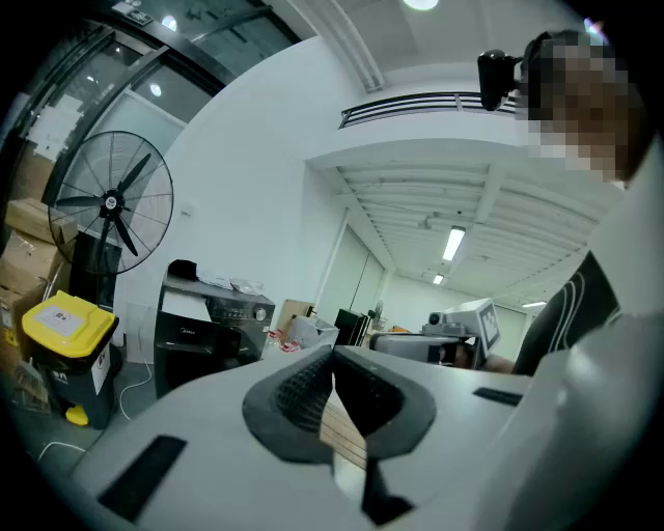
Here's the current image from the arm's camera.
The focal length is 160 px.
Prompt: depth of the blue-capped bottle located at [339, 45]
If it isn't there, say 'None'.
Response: None

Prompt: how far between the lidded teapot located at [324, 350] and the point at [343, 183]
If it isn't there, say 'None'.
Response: None

